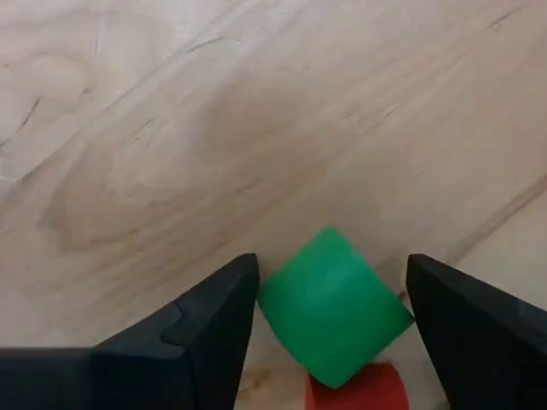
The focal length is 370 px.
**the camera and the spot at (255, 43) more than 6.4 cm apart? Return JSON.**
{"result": true}

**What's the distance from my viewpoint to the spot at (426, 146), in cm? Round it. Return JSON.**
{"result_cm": 10}

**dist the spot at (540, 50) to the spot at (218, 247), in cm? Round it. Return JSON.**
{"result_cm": 11}

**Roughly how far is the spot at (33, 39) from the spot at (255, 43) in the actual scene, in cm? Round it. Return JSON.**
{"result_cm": 5}

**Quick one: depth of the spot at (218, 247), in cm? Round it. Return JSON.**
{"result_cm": 11}

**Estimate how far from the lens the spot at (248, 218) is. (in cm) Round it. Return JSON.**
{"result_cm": 10}

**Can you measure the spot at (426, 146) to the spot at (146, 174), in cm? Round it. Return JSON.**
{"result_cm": 8}

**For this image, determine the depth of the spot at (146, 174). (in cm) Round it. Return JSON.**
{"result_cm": 10}

